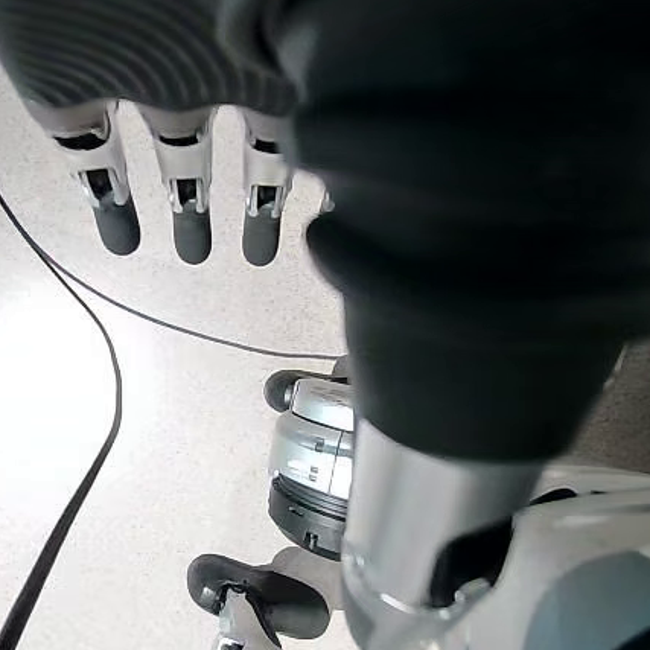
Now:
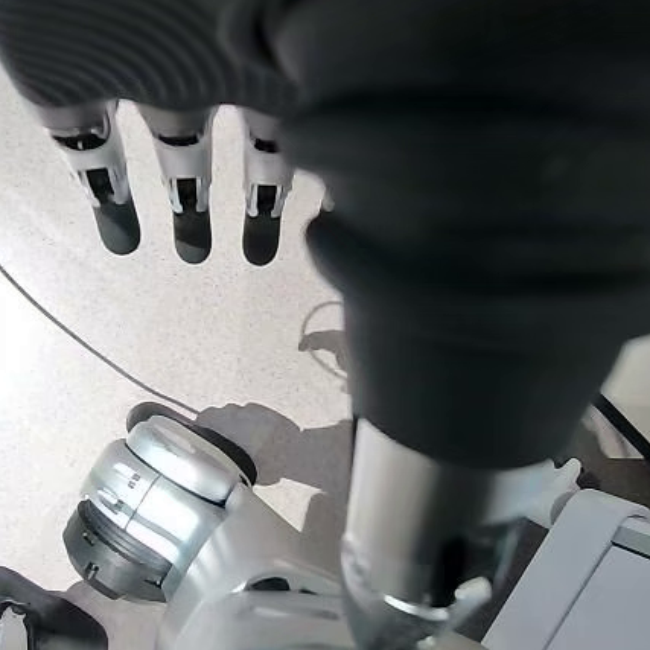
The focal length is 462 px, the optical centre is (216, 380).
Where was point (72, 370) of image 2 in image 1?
[199, 366]
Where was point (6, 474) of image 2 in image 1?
[179, 477]
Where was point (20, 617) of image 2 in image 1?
[242, 595]
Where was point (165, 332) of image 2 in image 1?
[268, 298]
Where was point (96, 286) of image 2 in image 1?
[191, 281]
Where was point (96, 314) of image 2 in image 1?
[200, 307]
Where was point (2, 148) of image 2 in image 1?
[67, 191]
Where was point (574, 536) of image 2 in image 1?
out of view
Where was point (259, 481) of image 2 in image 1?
hidden
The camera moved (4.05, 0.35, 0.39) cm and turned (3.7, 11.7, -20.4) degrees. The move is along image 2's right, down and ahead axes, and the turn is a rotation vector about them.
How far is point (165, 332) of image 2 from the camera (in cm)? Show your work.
Same point in image 1: (268, 298)
Lens distortion: small
Corrected for the turn = (268, 298) rotated by (-3.7, -11.7, 20.4) degrees = (195, 335)
Parallax in x = 195 - 165 = 30 px
Pixels from centre = 195 - 216 = -21 px
Depth = (focal length * move right - pixels from centre * move ahead) / parallax = (462 * 4.05 - (-21) * 0.39) / 30 = (1871.1 - (-8.19)) / 30 = 1879.29 / 30 = 62.6 cm
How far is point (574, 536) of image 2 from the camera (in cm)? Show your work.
Same point in image 1: out of view, so can't triangulate
Depth ~ 57.4 cm
